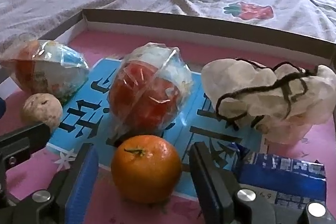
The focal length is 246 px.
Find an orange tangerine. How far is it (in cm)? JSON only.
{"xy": [146, 169], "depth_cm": 11.6}
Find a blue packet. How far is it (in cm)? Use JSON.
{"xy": [284, 178], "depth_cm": 10.0}
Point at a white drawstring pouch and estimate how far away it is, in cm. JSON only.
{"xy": [268, 90], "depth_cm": 9.9}
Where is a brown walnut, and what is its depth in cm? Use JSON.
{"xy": [41, 110], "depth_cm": 16.6}
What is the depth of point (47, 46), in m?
0.189
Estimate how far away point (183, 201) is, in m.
0.127
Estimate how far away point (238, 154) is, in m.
0.128
